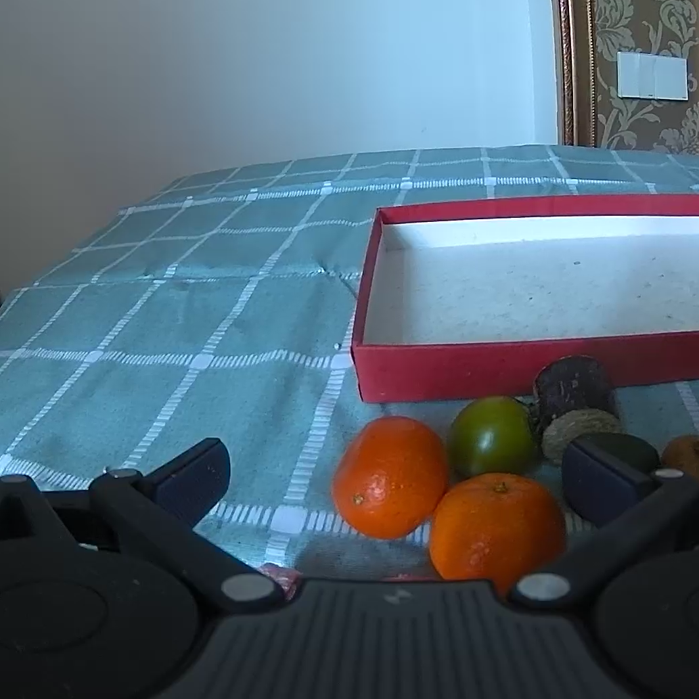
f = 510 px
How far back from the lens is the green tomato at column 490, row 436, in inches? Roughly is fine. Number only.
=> 7
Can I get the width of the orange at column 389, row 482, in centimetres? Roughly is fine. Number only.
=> 4
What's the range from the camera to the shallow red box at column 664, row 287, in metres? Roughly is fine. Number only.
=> 0.30
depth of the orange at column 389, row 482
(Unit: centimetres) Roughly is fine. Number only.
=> 15
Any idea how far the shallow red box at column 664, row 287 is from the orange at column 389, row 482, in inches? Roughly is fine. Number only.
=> 10
